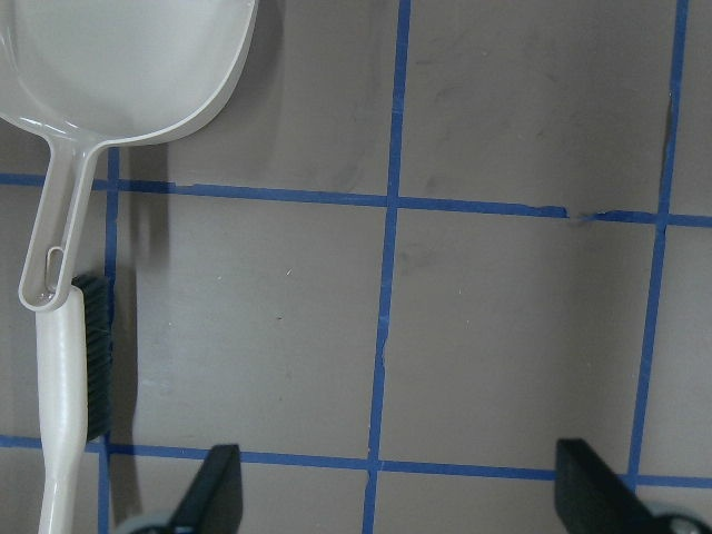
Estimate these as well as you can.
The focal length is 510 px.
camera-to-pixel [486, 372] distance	18.1 inches
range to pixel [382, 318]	18.0 inches
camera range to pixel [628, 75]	17.4 inches
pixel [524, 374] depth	18.2 inches
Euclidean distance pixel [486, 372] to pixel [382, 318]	4.2 inches
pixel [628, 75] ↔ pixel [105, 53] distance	17.7 inches
